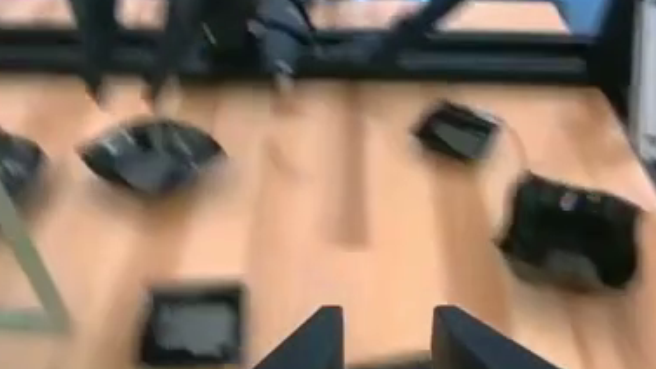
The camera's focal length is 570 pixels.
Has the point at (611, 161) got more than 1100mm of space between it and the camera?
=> No.
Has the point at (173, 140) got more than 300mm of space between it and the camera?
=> Yes.
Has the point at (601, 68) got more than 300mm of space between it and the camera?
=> Yes.
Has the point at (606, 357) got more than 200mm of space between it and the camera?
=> Yes.
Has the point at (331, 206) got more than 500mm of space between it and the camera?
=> No.
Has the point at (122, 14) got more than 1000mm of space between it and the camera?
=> No.
